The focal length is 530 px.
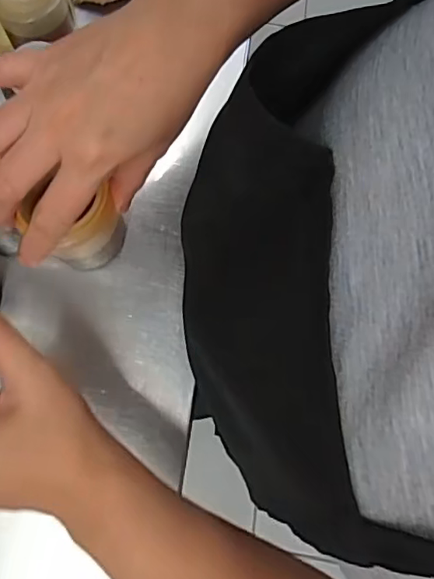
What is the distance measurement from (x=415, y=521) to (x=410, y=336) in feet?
0.152

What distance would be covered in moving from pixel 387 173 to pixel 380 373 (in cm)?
6.3

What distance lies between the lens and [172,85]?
8.49 inches

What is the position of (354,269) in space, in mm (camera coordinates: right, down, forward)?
(45, -11, 191)

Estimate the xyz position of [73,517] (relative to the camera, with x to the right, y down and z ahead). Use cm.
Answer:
(-7.2, 10.0, 29.2)

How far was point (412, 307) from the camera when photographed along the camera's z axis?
0.178 metres

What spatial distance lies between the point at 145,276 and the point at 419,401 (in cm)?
27.4

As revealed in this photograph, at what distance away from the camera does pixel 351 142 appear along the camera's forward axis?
0.632ft

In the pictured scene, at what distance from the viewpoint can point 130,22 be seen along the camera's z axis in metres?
0.209

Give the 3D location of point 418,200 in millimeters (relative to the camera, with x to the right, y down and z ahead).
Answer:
(65, -32, 179)

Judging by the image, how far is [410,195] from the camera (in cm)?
18.0

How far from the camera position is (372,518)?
179mm

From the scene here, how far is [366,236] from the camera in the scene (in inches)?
7.43

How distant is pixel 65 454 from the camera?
276 millimetres

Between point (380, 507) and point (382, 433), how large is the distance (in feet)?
0.062

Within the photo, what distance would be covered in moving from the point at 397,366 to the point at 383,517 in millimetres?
40

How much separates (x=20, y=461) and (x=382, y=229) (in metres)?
0.192

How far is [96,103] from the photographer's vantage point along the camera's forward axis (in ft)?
0.673
